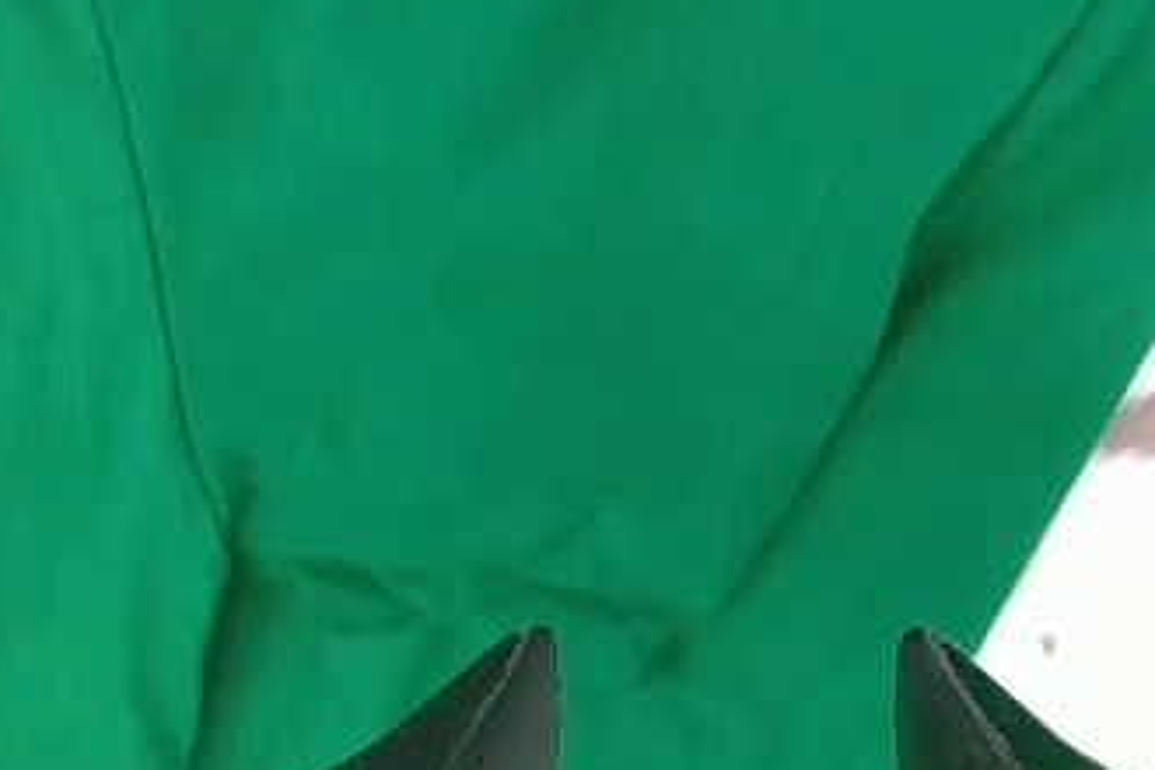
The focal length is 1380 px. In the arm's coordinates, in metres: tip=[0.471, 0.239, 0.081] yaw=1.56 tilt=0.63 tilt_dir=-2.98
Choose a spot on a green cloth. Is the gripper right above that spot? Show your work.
Green cloth: pixel (376, 152)
Spot straight below the gripper: (783, 495)
Gap right in the picture ≈ -0.062 m
Gap up in the picture ≈ 0.053 m
Picture right, in the arm's axes = (cos(yaw), sin(yaw)) = (cos(1.56), sin(1.56)) = (0.011, 1.000)
Picture up, in the arm's axes = (-sin(yaw), cos(yaw)) = (-1.000, 0.011)
Move = gap right × picture right + gap up × picture up = -0.062 × (0.011, 1.000) + 0.053 × (-1.000, 0.011) = (-0.054, -0.061) m
Target = tip + move = (0.471, 0.239) + (-0.054, -0.061) = (0.417, 0.178) m
Length of the move = √((-0.054)² + (-0.061)²) = 0.081 m
Lined up (within 0.02 m)? 0.081 ≥ 0.02, so no
